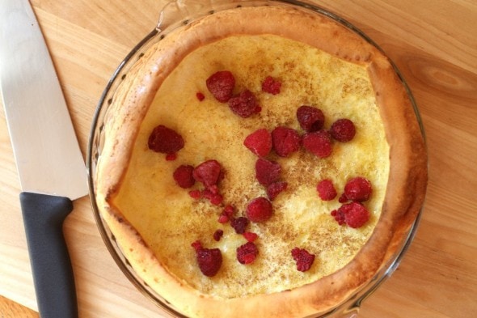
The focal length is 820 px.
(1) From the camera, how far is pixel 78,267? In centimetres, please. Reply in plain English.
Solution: About 63.3 centimetres.
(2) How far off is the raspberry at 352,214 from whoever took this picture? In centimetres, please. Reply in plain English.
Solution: It's 57.5 centimetres away.
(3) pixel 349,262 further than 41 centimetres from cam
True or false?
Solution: True
